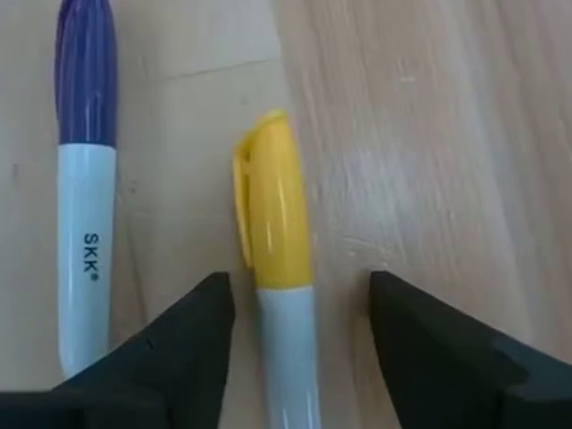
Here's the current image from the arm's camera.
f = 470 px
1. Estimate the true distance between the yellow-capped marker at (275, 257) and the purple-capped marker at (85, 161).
around 0.039 meters
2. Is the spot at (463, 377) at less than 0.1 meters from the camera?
yep
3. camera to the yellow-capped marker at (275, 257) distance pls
around 0.090 meters
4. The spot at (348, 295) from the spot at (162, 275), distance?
around 0.036 meters
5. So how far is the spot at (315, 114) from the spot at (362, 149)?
around 0.012 meters
